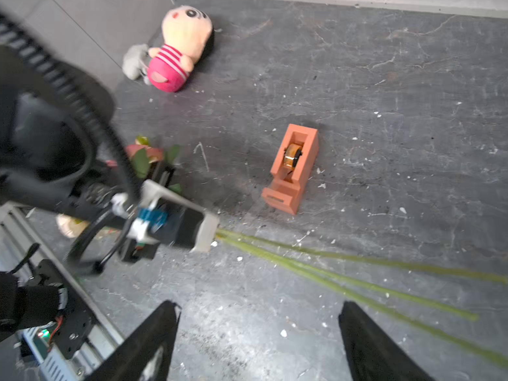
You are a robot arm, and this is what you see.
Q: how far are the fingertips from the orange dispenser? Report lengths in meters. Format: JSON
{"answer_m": 0.239}
